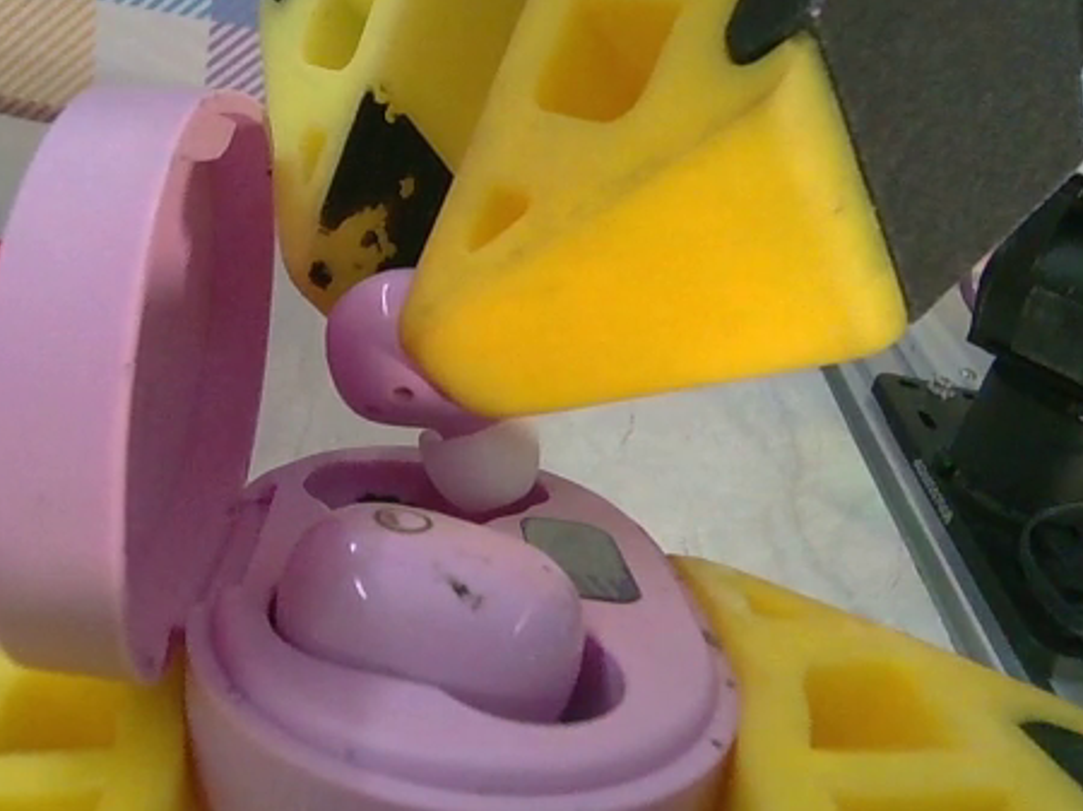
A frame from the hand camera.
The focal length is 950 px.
Q: Which way, left or right in the camera's view, would the lid move if kicked on the side turned toward the seated earbud located at (x=427, y=614)?
A: Left
Q: If a photographer sorted just the held earbud located at (x=386, y=362) and the lid into near and far layers, would the held earbud located at (x=386, y=362) go in the foreground or the background?
A: The background
Q: If you reflected this image in a mirror held along its bottom edge, would the reflection show the lid to the left or right of the held earbud located at (x=386, y=362)?
A: Left
Q: If the held earbud located at (x=386, y=362) and the lid swapped places, would the held earbud located at (x=386, y=362) end up closer to the camera than it is now?
A: Yes
